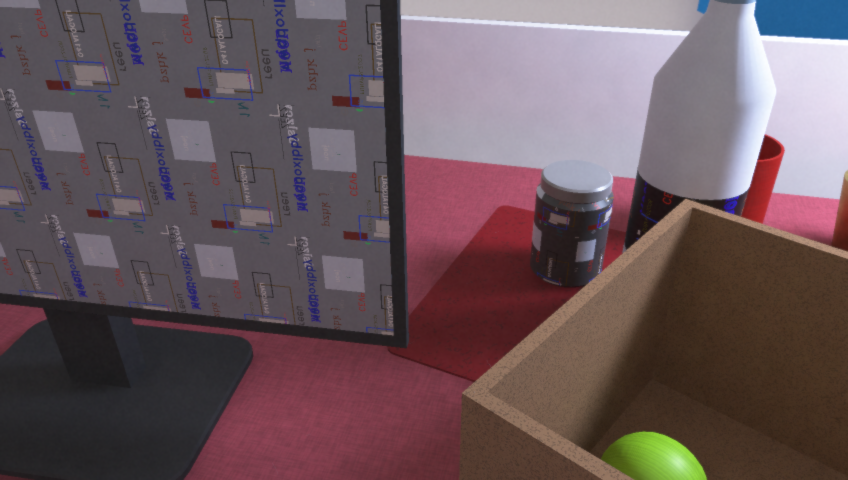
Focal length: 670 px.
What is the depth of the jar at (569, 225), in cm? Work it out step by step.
Real size ~ 12.8 cm
Endpoints: (560, 286), (580, 160)
Apparent size = sqrt((580 - 560)**2 + (286 - 160)**2) = 128 px
Distance = focal length * real size / apparent size = 670 * 12.8 / 128 = 67.0 cm
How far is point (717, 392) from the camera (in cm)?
53.2
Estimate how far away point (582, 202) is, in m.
0.630
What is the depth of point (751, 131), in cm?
49.6
